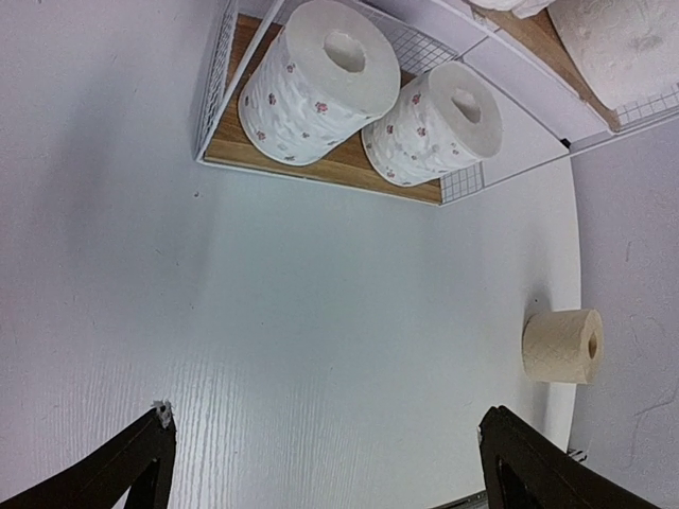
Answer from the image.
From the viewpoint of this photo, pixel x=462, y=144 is 31 cm away.
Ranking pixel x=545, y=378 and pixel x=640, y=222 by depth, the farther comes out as pixel x=640, y=222.
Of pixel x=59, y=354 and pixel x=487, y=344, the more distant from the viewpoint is pixel x=487, y=344.
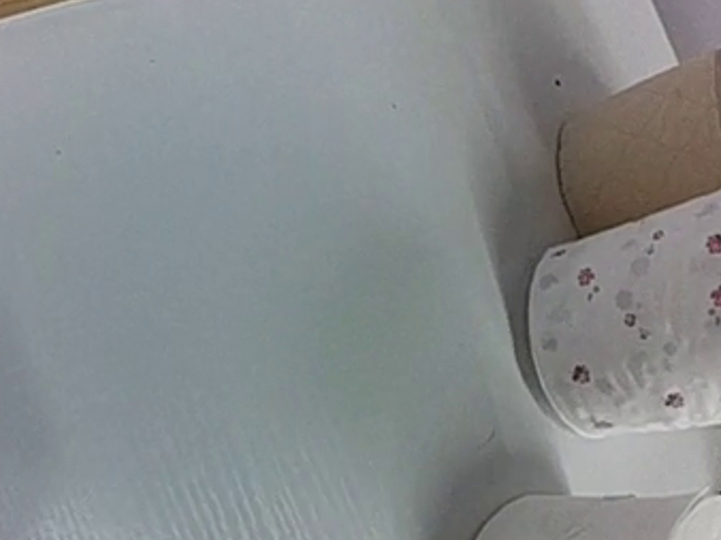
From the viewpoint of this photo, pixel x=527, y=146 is 40 cm away.
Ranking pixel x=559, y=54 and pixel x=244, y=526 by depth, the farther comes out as pixel x=559, y=54.
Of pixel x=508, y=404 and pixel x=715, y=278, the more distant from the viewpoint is pixel x=508, y=404.
